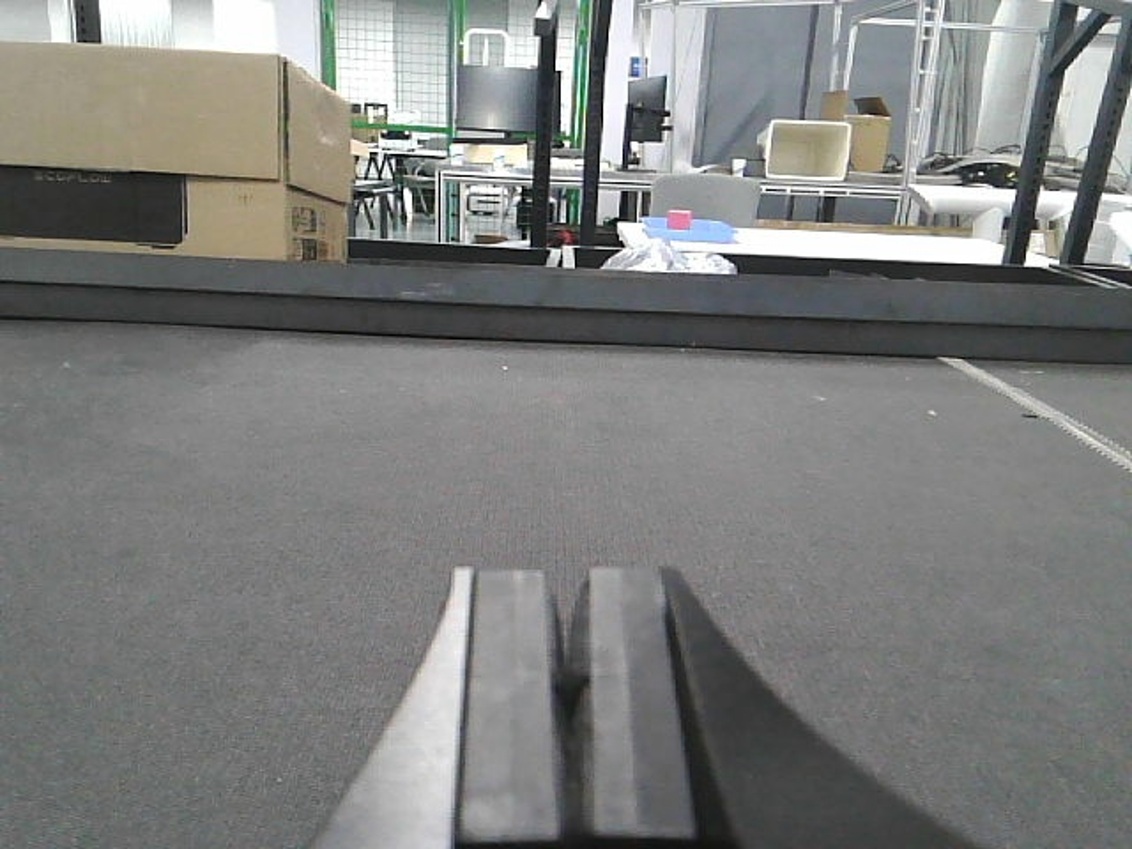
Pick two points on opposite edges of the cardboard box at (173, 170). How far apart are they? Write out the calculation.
Real size ≈ 21.3 cm
Edge pixels: (169, 252), (179, 52)
Size in the image = √((179 - 169)² + (252 - 52)²) = 200 px
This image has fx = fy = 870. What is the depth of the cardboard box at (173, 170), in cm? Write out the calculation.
Depth = focal length · real size / size in the image = 870 · 21.3 / 200 = 92.7 cm
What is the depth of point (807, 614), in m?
0.45
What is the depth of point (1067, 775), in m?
0.34
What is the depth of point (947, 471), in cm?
64.9
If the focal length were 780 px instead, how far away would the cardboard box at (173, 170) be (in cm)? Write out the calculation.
Depth = focal length · real size / size in the image = 780 · 21.3 / 200 = 83.1 cm
